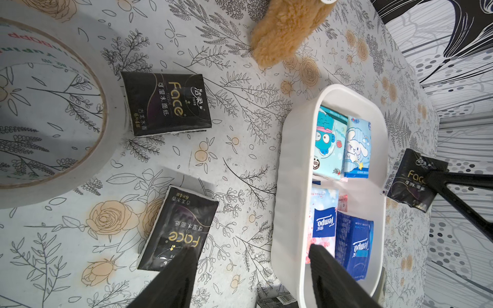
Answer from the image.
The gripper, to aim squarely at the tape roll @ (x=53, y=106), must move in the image up.
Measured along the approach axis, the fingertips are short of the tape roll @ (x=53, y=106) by 2.6 inches.
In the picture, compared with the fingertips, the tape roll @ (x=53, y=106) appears higher.
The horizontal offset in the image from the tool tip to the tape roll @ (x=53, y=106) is 5.7 inches left.
